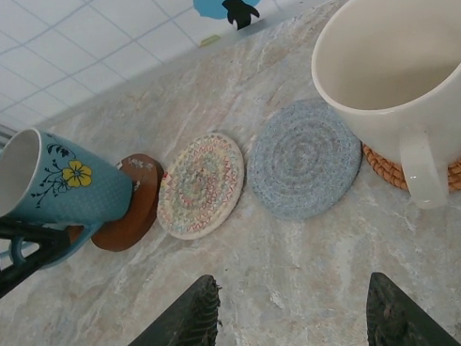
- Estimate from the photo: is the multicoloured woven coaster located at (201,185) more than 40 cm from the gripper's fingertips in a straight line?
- No
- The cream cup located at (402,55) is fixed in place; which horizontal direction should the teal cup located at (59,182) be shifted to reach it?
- Right
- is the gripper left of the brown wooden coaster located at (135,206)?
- No
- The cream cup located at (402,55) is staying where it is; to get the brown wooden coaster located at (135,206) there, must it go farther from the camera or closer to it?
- Closer
